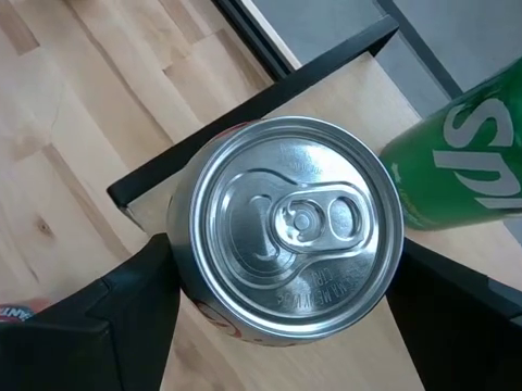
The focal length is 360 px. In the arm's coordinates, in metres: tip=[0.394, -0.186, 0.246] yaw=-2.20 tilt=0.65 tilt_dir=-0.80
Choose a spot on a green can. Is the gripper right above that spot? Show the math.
Green can: at (502, 158)
Where the gripper would land: (292, 252)
Offset right in the image: about 0.084 m
Offset up in the image: about 0.038 m
Image right, in the arm's axes = (cos(yaw), sin(yaw)) = (cos(-2.20), sin(-2.20)) = (-0.589, -0.808)
Image up, in the arm's axes = (-sin(yaw), cos(yaw)) = (0.808, -0.589)
Move = offset right * image right + offset up * image up = 0.084 * (-0.589, -0.808) + 0.038 * (0.808, -0.589) = (-0.019, -0.090) m
Target = tip + move = (0.394, -0.186) + (-0.019, -0.090) = (0.375, -0.276) m
Length of the move = sqrt((-0.019)^2 + (-0.090)^2) = 0.092 m
Lined up (within 0.02 m)? 0.092 >= 0.02, so no
